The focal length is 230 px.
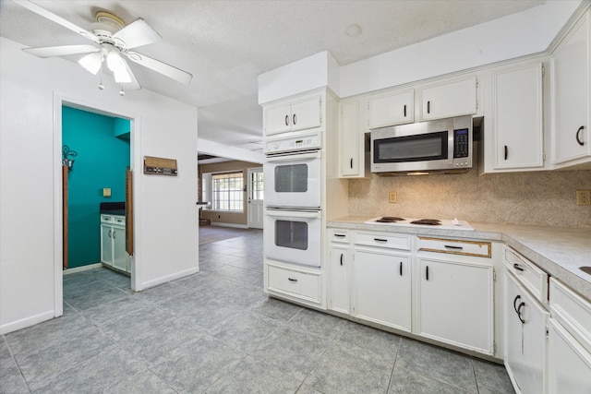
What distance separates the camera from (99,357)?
66.9 inches

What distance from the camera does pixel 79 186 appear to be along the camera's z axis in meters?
3.67

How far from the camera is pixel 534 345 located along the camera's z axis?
3.57 feet

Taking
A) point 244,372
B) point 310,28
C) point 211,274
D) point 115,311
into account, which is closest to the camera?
point 244,372

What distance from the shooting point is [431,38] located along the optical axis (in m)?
2.04

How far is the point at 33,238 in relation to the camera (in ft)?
7.07

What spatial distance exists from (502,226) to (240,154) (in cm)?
591

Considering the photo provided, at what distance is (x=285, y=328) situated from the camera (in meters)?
2.08

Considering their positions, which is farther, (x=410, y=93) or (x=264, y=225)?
(x=264, y=225)

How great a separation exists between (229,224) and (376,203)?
7.13 m

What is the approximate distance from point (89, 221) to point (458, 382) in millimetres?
5019

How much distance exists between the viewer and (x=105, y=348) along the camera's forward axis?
1802 millimetres

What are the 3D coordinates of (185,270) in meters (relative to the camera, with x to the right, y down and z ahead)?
(-1.61, 1.08, 3.39)

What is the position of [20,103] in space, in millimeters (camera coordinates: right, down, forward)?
(-2460, -835, 2078)

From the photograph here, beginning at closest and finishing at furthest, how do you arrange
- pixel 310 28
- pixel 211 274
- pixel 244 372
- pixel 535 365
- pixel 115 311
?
pixel 535 365 < pixel 244 372 < pixel 310 28 < pixel 115 311 < pixel 211 274

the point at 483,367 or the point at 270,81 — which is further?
the point at 270,81

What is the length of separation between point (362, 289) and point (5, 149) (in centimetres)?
335

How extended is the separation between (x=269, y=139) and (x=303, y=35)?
101cm

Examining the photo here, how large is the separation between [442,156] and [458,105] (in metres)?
0.44

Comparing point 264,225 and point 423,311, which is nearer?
point 423,311

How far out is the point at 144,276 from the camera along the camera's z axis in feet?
9.57

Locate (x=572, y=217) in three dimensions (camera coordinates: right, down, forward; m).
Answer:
(2.18, 0.16, 1.82)

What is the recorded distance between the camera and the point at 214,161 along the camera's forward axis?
29.3 feet
